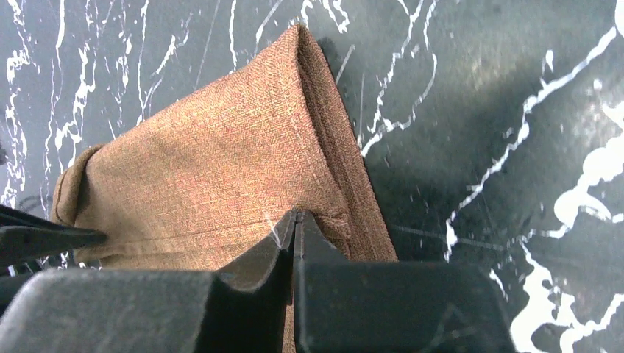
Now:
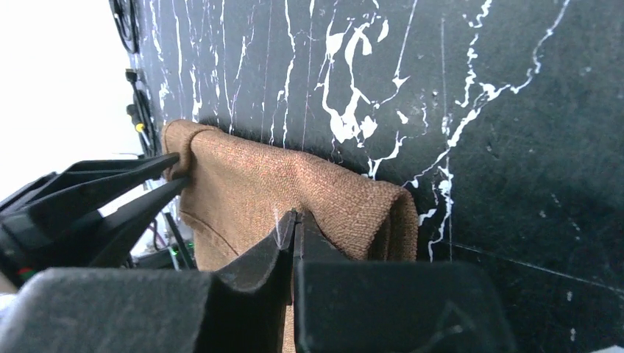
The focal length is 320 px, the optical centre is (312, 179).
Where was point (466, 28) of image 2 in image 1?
[377, 85]
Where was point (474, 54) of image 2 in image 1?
[381, 102]
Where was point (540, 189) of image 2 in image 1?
[411, 183]
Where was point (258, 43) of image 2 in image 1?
[192, 48]
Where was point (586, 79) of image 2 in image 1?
[435, 128]
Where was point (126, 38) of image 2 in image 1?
out of view
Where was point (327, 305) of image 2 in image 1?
on the gripper
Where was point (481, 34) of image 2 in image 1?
[385, 91]
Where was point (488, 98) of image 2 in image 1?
[387, 128]
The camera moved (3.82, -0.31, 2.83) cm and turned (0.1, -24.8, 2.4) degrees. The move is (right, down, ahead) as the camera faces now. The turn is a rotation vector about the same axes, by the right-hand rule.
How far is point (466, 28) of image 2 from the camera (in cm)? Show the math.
Match in image 1: (377, 85)
Lens distortion: small
Without the rotation = (377, 85) rotated by (-0.1, 24.8, -2.4) degrees = (541, 59)
Shift in x = 541 − 466 = 75 px
Pixels from centre = 541 − 312 = 229 px
Depth = (focal length × move right − pixels from centre × move ahead) ÷ shift = (320 × 3.82 − 229 × 2.83) ÷ 75 = (1222.4 − 648.07) ÷ 75 = 574.33 ÷ 75 = 7.7 cm
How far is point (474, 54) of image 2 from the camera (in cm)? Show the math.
Match in image 1: (381, 102)
Lens distortion: small
Without the rotation = (381, 102) rotated by (-0.1, 24.8, -2.4) degrees = (548, 79)
Shift in x = 548 − 474 = 74 px
Pixels from centre = 548 − 312 = 236 px
Depth = (focal length × move right − pixels from centre × move ahead) ÷ shift = (320 × 3.82 − 236 × 2.83) ÷ 74 = (1222.4 − 667.88) ÷ 74 = 554.52 ÷ 74 = 7.5 cm
